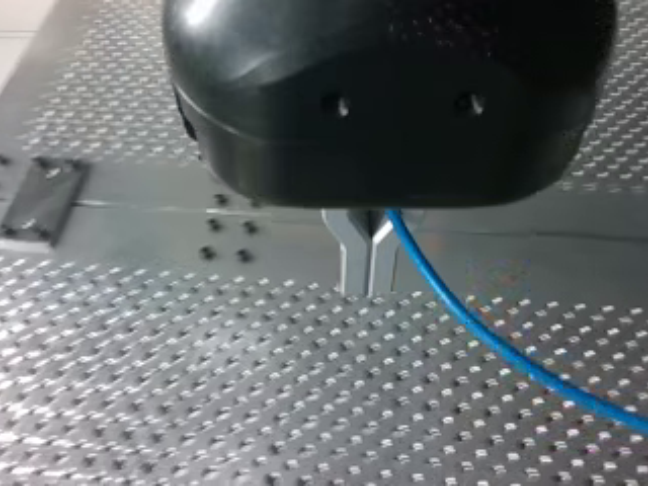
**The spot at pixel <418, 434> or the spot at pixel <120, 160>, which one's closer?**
The spot at pixel <418, 434>

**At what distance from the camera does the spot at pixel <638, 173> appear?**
54.3 centimeters

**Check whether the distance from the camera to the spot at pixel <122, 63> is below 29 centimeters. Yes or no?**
No

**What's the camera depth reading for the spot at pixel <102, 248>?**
50.6 centimeters

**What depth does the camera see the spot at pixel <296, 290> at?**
47.5 centimeters

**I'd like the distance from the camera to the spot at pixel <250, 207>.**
53.0 centimeters

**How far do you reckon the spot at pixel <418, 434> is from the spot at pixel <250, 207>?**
23.8 centimeters

